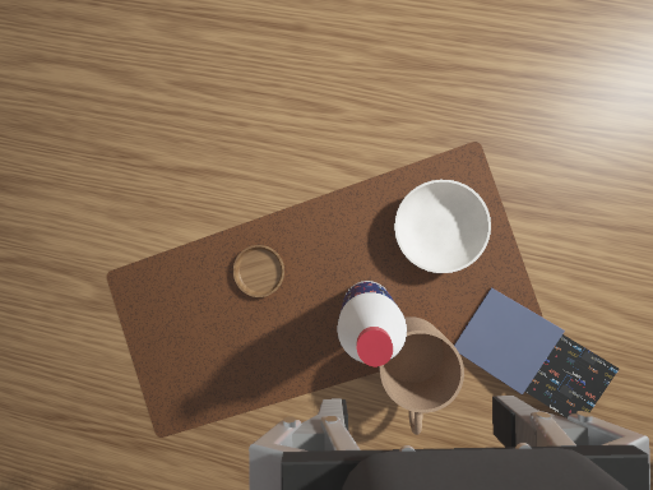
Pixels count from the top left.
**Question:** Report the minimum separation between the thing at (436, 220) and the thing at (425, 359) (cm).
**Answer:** 6.7 cm

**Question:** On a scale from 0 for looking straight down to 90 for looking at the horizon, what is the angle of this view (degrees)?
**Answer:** 5 deg

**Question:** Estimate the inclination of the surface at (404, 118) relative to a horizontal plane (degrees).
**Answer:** 0 deg

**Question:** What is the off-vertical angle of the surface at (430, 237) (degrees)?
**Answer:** 90 deg

